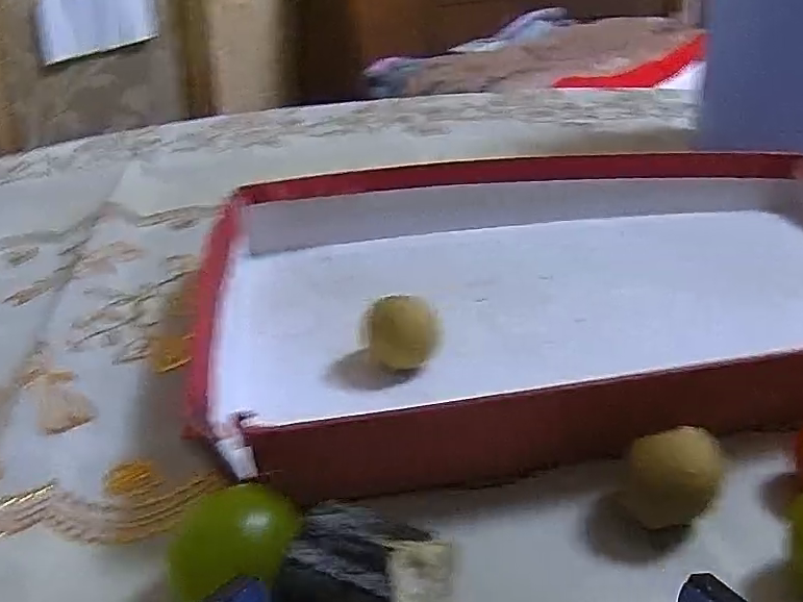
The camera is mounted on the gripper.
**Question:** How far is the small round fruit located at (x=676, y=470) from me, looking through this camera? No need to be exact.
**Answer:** Approx. 20 cm

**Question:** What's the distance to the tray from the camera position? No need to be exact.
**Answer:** Approx. 32 cm

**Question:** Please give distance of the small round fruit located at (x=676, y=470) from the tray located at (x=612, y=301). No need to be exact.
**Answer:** Approx. 14 cm

